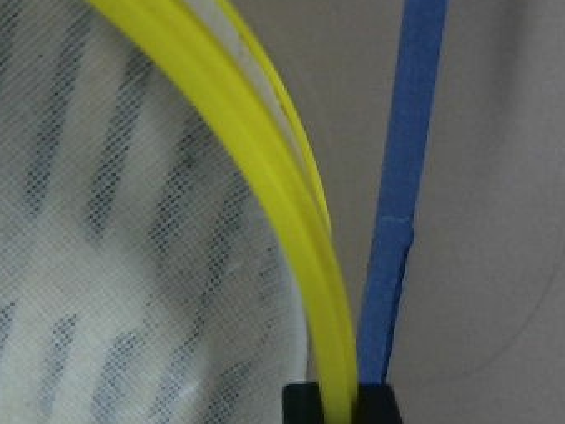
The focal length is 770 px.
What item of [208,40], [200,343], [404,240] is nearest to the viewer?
[208,40]

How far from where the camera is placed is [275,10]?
17.5 cm

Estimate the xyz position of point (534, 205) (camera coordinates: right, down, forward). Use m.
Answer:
(0.064, -0.002, 0.195)

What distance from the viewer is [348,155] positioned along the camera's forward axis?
0.190m

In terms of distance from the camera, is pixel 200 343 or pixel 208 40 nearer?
pixel 208 40

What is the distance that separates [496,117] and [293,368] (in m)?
0.077

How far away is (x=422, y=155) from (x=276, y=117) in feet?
0.231

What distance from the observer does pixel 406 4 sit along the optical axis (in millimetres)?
174

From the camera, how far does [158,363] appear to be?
18.2cm

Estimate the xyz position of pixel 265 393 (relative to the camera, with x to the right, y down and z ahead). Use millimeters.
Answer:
(-4, 40, 176)

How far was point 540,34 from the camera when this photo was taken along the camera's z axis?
0.580 ft

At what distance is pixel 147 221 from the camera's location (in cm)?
16.8

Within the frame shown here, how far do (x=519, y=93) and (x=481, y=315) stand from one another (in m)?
0.061

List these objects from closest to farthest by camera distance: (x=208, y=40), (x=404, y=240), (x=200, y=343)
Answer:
1. (x=208, y=40)
2. (x=200, y=343)
3. (x=404, y=240)

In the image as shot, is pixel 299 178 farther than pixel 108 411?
No

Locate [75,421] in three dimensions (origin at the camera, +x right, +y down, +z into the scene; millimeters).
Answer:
(-50, 50, 189)

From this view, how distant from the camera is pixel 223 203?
0.535 feet

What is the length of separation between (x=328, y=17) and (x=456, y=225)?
63 millimetres

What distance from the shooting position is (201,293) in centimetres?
17.3

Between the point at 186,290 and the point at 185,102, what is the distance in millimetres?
44

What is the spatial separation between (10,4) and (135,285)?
0.217ft

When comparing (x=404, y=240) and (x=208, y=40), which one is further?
(x=404, y=240)

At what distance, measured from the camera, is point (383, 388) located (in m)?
0.158
